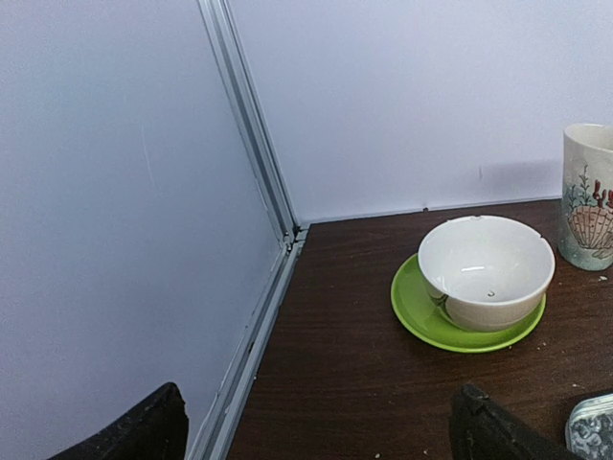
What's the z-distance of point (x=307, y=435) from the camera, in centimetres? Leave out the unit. 21.7
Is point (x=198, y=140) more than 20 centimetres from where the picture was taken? Yes
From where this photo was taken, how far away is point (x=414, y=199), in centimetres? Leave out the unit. 47.2
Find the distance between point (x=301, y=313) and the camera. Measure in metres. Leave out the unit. 0.334
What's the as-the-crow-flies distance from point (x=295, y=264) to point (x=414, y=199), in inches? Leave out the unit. 8.2
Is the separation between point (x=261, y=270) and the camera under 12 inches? No
